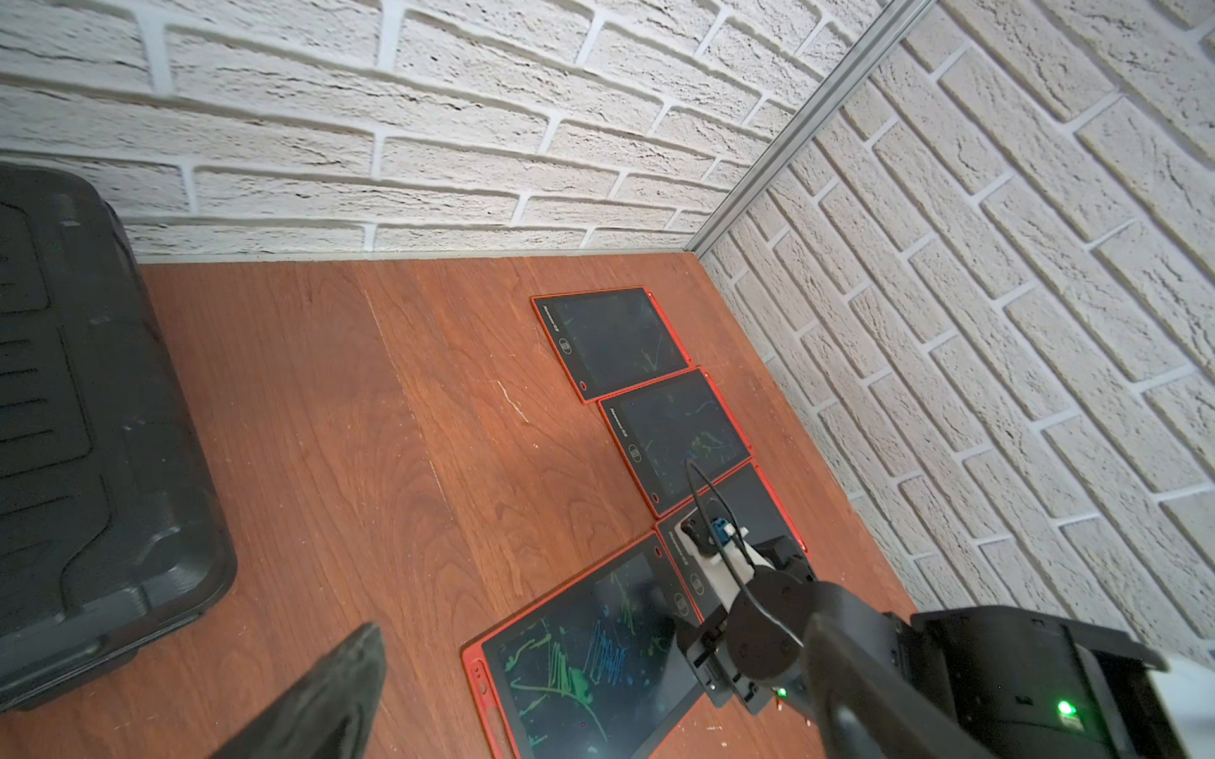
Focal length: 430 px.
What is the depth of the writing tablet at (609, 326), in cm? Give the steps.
True size: about 13.9 cm
Edge pixels: (597, 291), (630, 387)
Size in the image = sqrt((630 - 597)^2 + (387 - 291)^2) = 102 px
Depth = focal length * true size / size in the image = 430 * 13.9 / 102 = 58.6 cm
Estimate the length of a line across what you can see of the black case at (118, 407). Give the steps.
True size: about 25.7 cm
Edge pixels: (118, 221), (118, 665)
Size in the image = 665 - 221 = 444 px
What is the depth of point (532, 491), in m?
0.40
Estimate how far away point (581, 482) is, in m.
0.43
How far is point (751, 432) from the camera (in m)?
0.62
